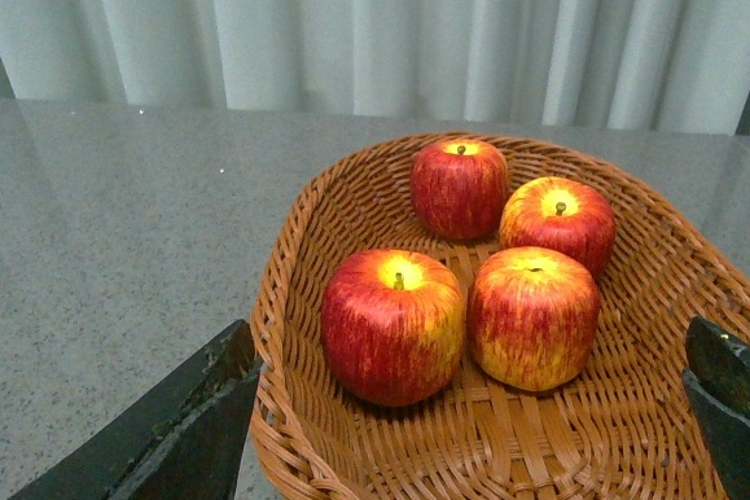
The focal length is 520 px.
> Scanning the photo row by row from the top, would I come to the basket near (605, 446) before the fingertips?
no
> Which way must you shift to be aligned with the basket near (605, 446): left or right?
right
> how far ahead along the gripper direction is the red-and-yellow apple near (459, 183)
23.0 centimeters
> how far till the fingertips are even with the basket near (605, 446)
7.4 centimeters
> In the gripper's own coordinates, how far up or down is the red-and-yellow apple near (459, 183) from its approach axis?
down by 8.2 centimeters
